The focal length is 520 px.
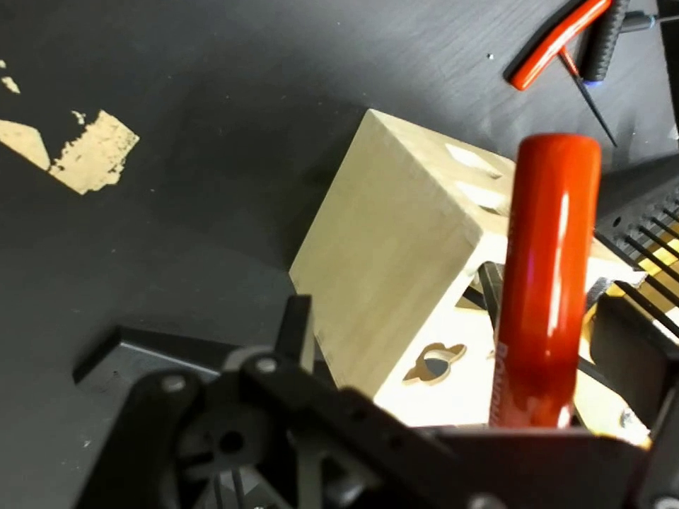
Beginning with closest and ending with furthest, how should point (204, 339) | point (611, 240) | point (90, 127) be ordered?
1. point (90, 127)
2. point (204, 339)
3. point (611, 240)

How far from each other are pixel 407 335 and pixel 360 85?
0.158m

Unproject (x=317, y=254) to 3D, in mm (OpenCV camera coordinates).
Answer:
(-15, 0, 365)

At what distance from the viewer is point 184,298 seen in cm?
38.1

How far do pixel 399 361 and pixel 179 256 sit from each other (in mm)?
172

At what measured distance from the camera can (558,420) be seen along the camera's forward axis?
0.124 metres

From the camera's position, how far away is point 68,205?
308mm

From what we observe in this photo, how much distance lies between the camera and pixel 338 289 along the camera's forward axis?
0.334m

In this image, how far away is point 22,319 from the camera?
34.7 cm

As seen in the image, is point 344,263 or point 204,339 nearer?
point 344,263

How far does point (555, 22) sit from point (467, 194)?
0.160 metres

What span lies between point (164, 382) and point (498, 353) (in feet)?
0.258

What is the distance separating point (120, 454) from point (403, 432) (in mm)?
48

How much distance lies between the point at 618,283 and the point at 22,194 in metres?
0.464

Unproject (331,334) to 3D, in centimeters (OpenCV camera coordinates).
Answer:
(-0.5, 5.1, 33.6)

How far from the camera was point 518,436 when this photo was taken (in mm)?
94

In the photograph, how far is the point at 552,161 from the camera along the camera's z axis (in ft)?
0.382

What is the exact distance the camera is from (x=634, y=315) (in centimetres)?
13.7

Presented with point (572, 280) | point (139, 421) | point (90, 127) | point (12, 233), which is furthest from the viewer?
point (12, 233)

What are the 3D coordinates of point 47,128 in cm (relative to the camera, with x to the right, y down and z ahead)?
(-15.3, -6.6, 27.8)

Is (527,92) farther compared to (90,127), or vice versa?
(527,92)

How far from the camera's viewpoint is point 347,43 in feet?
0.996
